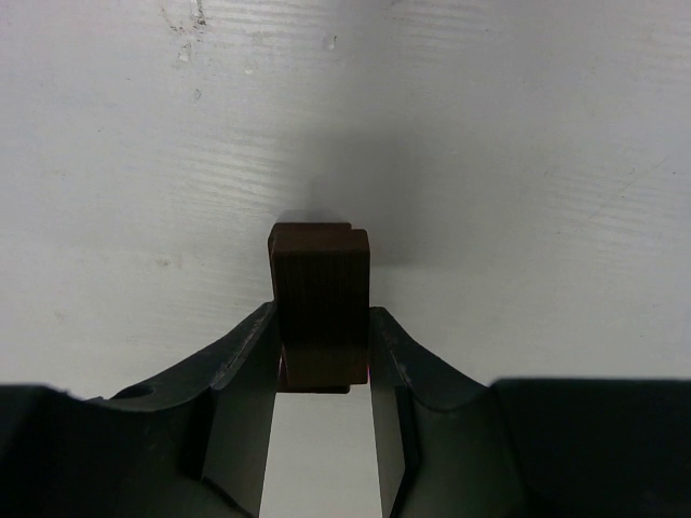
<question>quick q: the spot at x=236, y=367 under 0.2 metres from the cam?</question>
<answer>Yes</answer>
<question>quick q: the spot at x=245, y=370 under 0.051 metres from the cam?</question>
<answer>No</answer>
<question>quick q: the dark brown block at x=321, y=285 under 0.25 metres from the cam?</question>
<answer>Yes</answer>
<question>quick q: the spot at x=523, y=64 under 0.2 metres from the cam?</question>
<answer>Yes</answer>
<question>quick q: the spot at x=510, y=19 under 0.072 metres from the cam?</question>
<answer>No</answer>
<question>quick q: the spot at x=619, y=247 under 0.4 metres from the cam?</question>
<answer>Yes</answer>
